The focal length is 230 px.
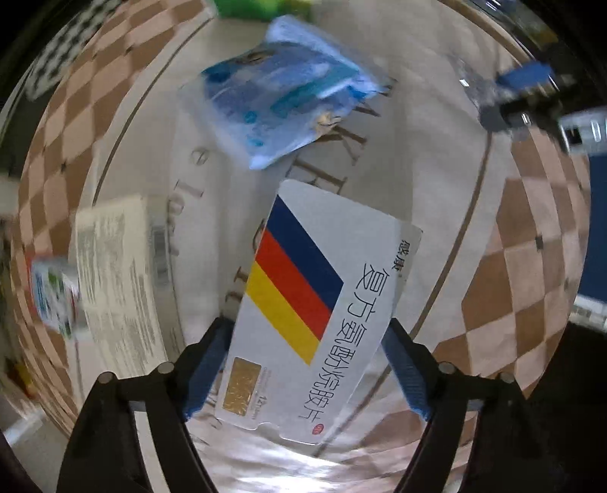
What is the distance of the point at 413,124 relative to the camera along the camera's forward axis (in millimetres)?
108

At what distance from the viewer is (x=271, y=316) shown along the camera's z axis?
0.096 m

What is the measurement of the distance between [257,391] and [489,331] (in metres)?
0.157

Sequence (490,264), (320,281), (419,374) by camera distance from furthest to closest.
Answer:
(490,264)
(320,281)
(419,374)

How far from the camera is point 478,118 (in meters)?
0.103

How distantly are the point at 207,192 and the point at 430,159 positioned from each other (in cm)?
12.7

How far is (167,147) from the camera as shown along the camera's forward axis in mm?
114

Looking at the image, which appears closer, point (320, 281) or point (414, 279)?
point (320, 281)

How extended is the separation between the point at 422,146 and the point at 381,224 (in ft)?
0.212

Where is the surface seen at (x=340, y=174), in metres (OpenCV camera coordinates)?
(0.018, -0.043, 0.113)

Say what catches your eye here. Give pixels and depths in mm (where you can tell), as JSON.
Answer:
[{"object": "cream tablecloth", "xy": [436, 159], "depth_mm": 109}, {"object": "white medicine box", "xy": [326, 288], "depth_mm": 94}, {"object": "small carton", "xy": [53, 296]}, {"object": "printed white box", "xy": [114, 281]}]

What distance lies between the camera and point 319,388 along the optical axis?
0.100 m

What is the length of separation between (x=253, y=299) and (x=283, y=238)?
0.094 feet

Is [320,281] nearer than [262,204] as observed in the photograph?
Yes

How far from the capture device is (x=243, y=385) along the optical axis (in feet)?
0.329

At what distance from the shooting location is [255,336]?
0.318 ft

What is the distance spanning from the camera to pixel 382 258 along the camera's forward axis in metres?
0.092

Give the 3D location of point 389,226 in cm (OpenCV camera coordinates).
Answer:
(3.4, -1.3, 9.1)
